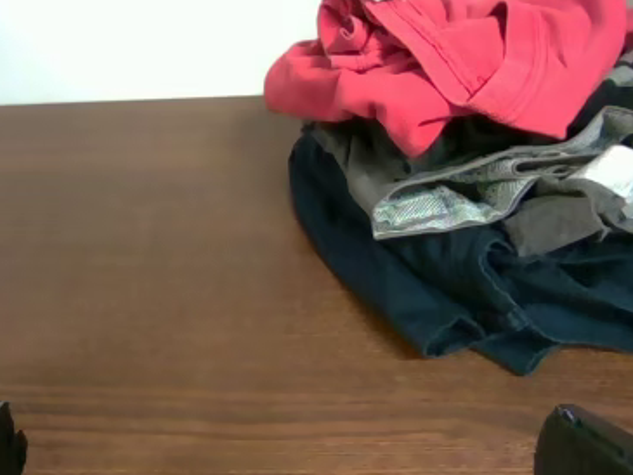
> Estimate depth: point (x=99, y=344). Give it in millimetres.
About 323 millimetres.
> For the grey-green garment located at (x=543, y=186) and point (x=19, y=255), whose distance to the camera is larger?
Point (x=19, y=255).
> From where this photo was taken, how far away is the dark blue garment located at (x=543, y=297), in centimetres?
About 31.3 centimetres.
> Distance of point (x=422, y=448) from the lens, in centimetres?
About 27.4 centimetres.
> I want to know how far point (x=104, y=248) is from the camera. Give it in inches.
About 15.5 inches.
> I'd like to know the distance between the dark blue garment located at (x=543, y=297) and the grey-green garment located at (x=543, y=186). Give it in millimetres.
About 60 millimetres.
